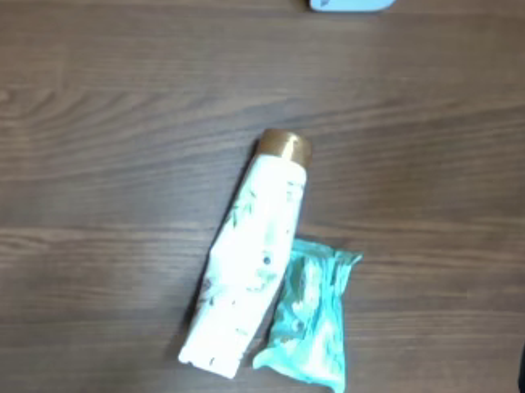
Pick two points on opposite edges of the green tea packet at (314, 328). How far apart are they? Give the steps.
Real size ≈ 11.6 cm
Edge pixels: (297, 379), (342, 250)
Size in the image = sqrt((342 - 297)^2 + (379 - 250)^2) = 137 px
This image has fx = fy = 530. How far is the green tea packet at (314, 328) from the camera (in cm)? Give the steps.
Depth = focal length * real size / size in the image = 530 * 11.6 / 137 = 44.9 cm
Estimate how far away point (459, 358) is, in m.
0.481
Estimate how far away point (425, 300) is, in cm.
48.7
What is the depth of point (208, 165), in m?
0.481
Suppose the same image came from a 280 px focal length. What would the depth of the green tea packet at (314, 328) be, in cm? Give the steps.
Depth = focal length * real size / size in the image = 280 * 11.6 / 137 = 23.7 cm
